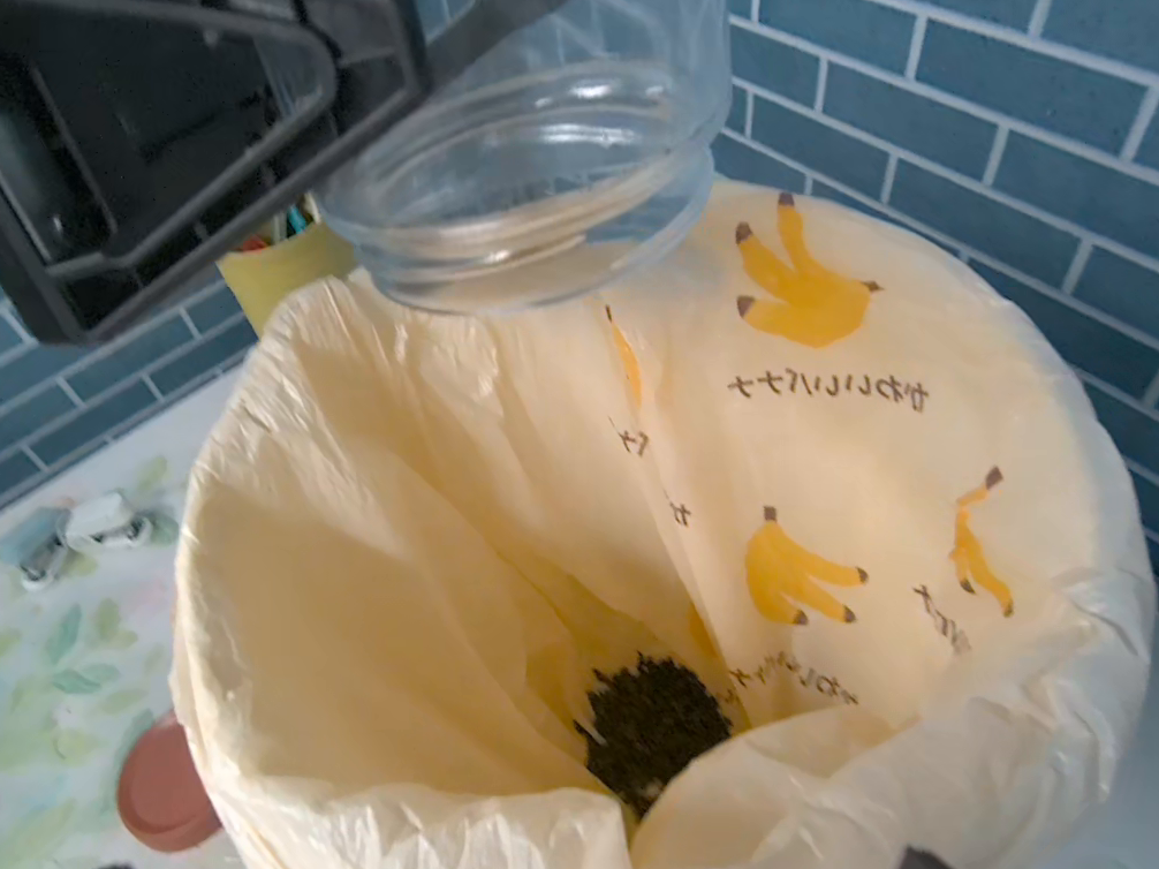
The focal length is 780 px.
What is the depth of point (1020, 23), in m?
0.40
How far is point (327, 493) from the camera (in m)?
0.28
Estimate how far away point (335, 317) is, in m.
0.30
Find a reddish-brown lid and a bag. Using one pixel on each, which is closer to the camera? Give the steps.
Reddish-brown lid: at (164, 802), depth ≈ 49.3 cm
Bag: at (771, 470), depth ≈ 33.7 cm
Depths: 33.7 < 49.3
Closer: bag
